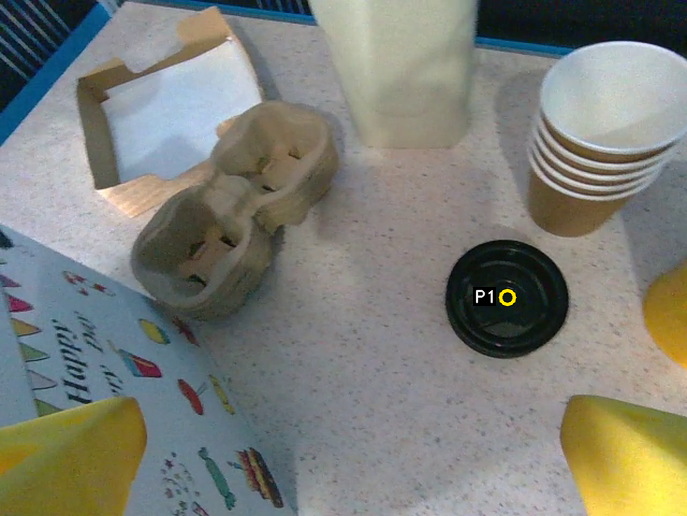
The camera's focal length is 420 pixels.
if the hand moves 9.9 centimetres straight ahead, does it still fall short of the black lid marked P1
Yes
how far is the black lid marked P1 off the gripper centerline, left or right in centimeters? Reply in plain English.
The left-right offset of the black lid marked P1 with respect to the end effector is 12.6 centimetres to the right.
